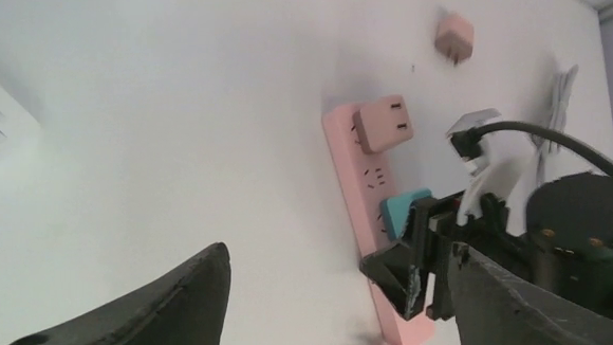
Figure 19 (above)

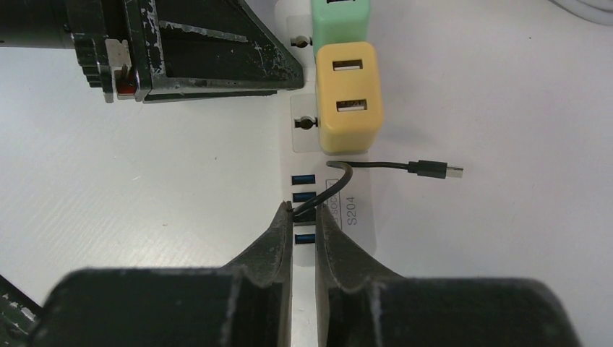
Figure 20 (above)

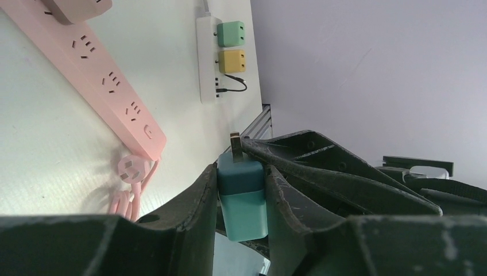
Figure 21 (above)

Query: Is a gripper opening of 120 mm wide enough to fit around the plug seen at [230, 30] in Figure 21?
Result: yes
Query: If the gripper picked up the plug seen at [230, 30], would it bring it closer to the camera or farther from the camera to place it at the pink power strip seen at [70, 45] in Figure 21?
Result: closer
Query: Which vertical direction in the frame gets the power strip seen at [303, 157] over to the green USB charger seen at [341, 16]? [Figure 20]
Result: up
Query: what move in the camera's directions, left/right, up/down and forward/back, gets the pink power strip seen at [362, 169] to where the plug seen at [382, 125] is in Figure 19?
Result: right: 17 mm, up: 36 mm, back: 26 mm
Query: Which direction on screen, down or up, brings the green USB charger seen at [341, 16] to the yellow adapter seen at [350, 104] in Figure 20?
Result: down
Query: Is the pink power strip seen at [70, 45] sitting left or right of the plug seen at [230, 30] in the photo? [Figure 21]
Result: left
